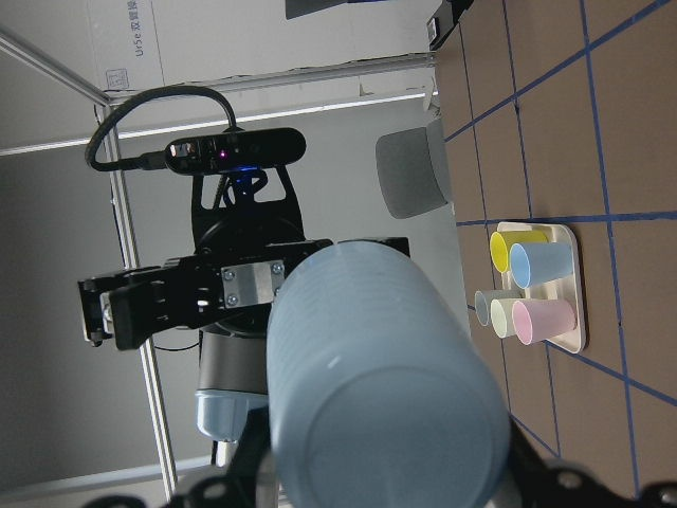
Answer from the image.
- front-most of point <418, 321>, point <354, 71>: point <418, 321>
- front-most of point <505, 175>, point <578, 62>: point <578, 62>
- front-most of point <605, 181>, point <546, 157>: point <605, 181>
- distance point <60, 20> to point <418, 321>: 2844 millimetres
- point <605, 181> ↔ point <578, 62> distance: 181 millimetres
